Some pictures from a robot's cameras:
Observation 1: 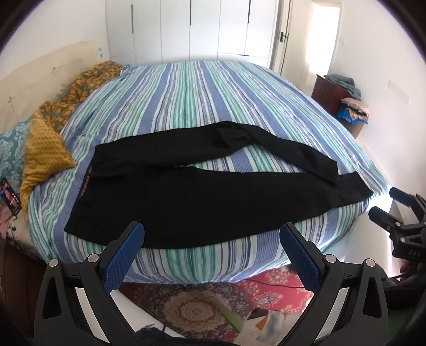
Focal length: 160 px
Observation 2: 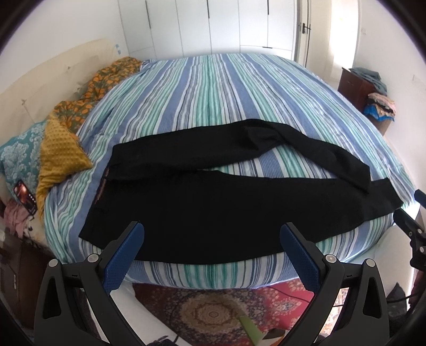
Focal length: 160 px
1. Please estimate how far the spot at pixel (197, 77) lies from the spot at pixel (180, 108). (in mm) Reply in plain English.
Somewhere around 440 millimeters.
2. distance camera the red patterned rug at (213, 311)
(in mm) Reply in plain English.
It's 542 millimeters away.
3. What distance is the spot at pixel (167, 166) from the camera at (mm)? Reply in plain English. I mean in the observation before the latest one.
443 millimeters, roughly.
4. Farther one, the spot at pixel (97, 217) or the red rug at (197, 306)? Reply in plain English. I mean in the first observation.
That would be the red rug at (197, 306).
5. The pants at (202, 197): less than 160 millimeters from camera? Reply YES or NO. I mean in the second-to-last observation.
NO
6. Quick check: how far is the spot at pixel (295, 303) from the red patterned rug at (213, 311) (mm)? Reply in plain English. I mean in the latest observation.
About 388 millimeters apart.
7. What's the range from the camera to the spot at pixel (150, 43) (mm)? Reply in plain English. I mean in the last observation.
Looks like 1640 millimeters.
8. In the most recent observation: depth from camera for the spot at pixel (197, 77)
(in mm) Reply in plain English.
It's about 904 millimeters away.
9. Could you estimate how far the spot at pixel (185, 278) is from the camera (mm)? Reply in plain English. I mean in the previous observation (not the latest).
It's 335 millimeters away.
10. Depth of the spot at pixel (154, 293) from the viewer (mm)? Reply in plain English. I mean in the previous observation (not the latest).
582 millimeters, roughly.
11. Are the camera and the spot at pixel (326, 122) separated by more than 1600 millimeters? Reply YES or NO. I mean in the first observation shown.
NO
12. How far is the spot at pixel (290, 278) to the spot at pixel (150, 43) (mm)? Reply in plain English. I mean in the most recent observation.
Around 2700 millimeters, point to point.
